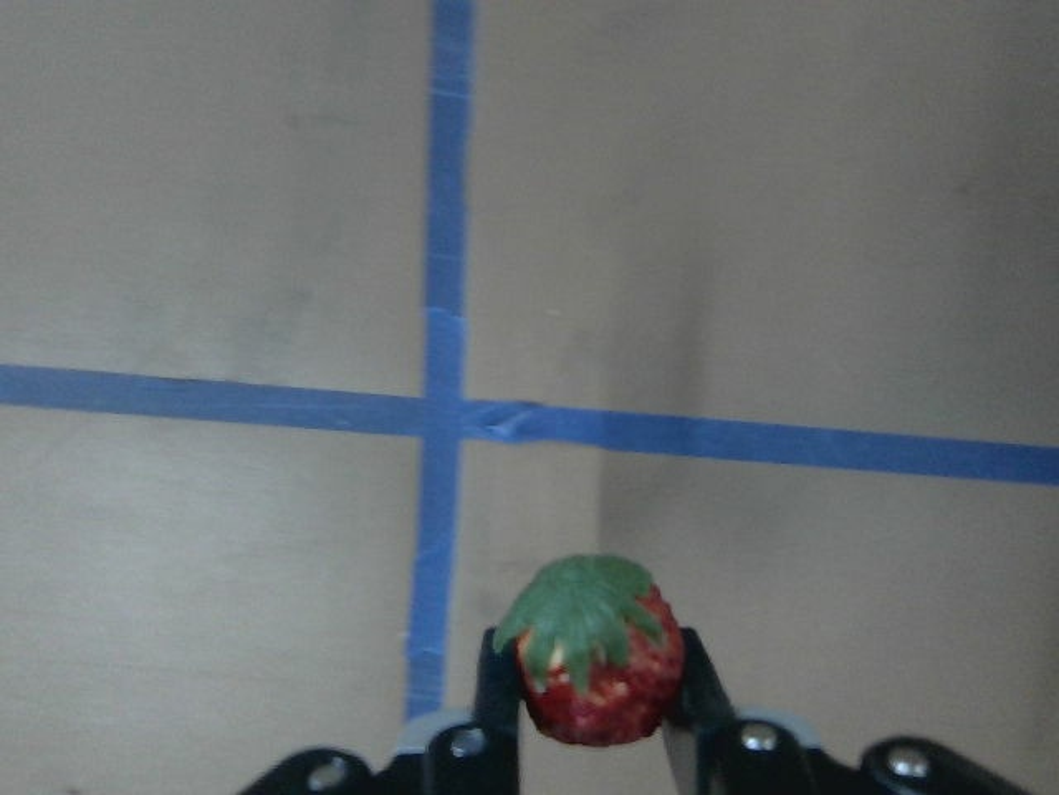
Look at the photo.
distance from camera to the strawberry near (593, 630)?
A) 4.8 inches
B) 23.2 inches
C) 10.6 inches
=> A
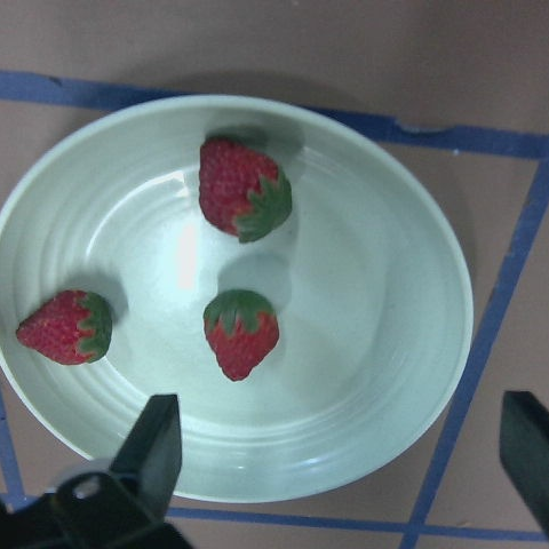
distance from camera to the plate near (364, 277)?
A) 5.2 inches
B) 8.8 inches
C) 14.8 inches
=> B
